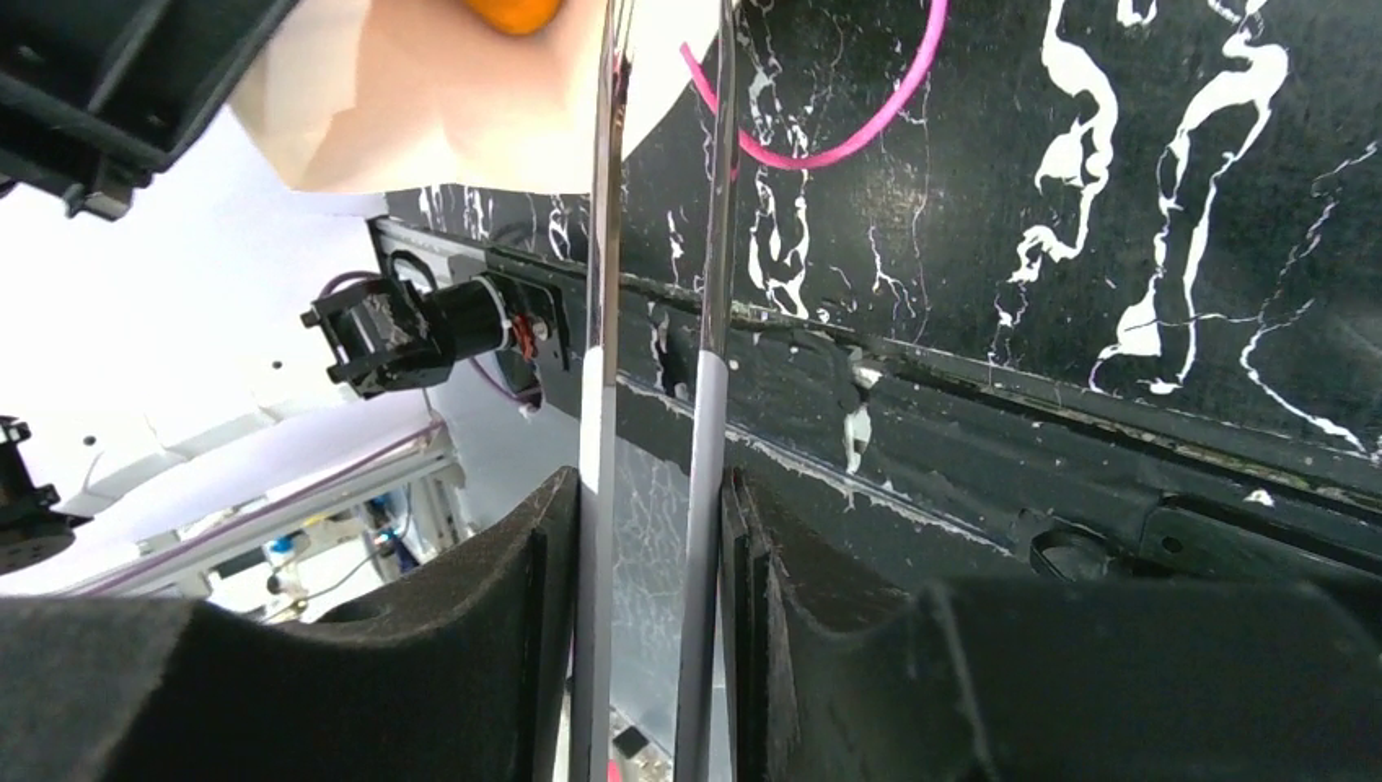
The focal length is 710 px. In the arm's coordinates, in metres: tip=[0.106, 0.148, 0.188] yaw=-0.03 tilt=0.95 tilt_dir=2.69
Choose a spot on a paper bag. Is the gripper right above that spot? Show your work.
Paper bag: at (395, 98)
Going straight down, the gripper lands at: (1055, 286)
Gap right in the picture: about -0.189 m
Gap up in the picture: about 0.051 m
Picture right, in the arm's axes = (cos(yaw), sin(yaw)) = (cos(-0.03), sin(-0.03)) = (1.000, -0.030)
Picture up, in the arm's axes = (-sin(yaw), cos(yaw)) = (0.030, 1.000)
Move = gap right * picture right + gap up * picture up = -0.189 * (1.000, -0.030) + 0.051 * (0.030, 1.000) = (-0.187, 0.057) m
Target = tip + move = (0.106, 0.148) + (-0.187, 0.057) = (-0.081, 0.205) m
Distance to move = sqrt((-0.187)^2 + 0.057^2) = 0.195 m
Lined up (within 0.02 m)? 0.195 >= 0.02, so no
